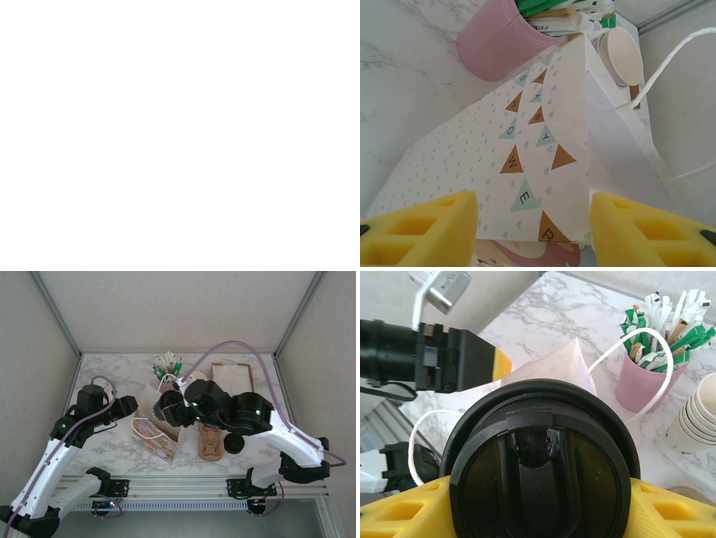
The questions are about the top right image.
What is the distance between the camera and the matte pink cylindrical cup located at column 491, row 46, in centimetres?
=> 32.1 cm
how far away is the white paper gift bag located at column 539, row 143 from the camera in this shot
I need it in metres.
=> 0.128 m
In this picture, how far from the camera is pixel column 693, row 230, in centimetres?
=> 6.5 cm
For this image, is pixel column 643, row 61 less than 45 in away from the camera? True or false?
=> true
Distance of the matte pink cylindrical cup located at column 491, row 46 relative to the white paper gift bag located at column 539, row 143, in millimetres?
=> 239 mm
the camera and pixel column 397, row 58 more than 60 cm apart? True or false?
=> false
